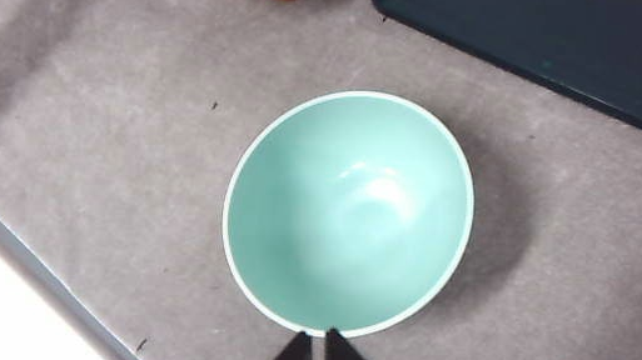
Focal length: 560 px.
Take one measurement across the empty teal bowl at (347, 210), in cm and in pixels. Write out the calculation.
Real span ≈ 11.9 cm
Opposite edges: (224, 202), (470, 223)
Span in the image = √((470 − 224)² + (223 − 202)²) = 247 px
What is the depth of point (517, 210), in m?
0.29
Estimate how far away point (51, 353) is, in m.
0.36
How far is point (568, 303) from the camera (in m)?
0.27
